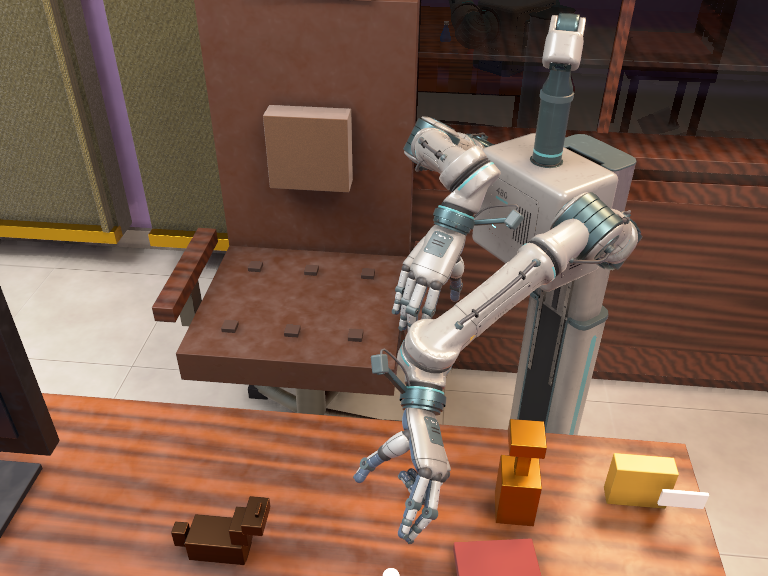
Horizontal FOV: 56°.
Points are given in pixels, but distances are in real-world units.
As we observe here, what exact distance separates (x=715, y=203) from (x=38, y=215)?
8.838 ft

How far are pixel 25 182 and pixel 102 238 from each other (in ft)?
1.26

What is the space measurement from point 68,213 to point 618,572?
2702 mm

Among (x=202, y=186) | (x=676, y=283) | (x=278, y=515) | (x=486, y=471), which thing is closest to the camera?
(x=278, y=515)

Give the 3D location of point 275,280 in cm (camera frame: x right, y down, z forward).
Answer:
(-33.8, -2.3, 223.7)

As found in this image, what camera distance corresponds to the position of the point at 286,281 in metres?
2.23

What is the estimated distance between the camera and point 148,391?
2656 millimetres

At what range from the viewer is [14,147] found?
2945 millimetres

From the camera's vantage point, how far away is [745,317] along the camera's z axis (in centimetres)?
247.3

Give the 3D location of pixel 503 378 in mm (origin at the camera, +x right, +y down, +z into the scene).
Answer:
(453, 343, 2727)

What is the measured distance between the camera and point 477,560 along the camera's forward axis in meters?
1.24

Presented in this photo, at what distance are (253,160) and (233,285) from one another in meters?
0.39

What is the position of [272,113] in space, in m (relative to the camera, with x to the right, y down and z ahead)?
(-0.315, -0.493, 2.031)

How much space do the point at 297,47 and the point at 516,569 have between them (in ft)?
4.73

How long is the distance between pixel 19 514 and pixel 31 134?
6.648ft

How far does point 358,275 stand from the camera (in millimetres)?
2262

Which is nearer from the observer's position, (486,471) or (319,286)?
(486,471)

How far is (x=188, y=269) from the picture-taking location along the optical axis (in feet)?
6.97

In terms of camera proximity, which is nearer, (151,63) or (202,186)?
(151,63)

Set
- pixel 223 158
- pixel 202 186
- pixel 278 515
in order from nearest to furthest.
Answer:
pixel 278 515, pixel 223 158, pixel 202 186

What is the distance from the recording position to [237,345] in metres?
1.99

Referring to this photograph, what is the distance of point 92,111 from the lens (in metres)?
2.83

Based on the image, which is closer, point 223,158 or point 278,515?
point 278,515
